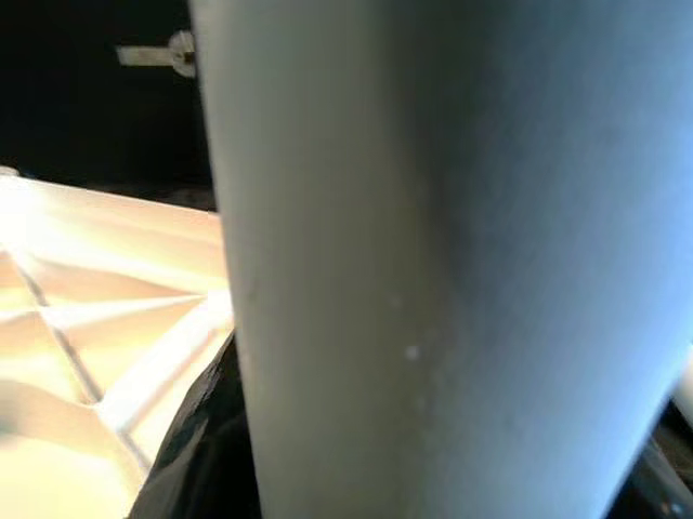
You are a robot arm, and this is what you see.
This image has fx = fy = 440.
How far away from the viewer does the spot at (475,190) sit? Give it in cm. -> 4.8 cm
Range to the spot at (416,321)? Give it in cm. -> 5.3 cm
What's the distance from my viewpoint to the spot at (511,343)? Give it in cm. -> 5.3 cm
